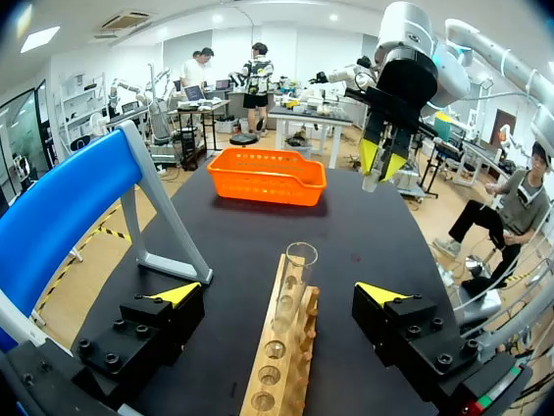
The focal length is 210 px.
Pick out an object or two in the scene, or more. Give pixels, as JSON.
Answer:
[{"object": "tube", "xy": [298, 268]}]

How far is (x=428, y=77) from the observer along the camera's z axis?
14.2 centimetres

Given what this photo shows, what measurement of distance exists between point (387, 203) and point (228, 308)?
0.515 m

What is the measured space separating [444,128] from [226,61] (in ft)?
16.080

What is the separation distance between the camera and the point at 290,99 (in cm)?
197.5

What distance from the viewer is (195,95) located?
207.7 centimetres

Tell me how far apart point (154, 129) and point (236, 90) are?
6.529ft

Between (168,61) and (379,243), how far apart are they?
6591mm

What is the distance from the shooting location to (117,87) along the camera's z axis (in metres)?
1.648

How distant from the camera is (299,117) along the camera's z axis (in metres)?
1.521

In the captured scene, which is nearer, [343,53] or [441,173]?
[441,173]

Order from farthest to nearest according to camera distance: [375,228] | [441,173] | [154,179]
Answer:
[441,173] → [375,228] → [154,179]

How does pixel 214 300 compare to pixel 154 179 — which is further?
pixel 214 300

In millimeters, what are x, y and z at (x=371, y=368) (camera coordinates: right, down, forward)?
(137, 232, 211)

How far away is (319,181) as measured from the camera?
56.1cm

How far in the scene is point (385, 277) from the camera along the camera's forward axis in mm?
350

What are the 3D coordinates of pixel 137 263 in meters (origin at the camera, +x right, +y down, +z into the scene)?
(-0.282, 0.111, 0.342)

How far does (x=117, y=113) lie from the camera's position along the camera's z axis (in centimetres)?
343.5
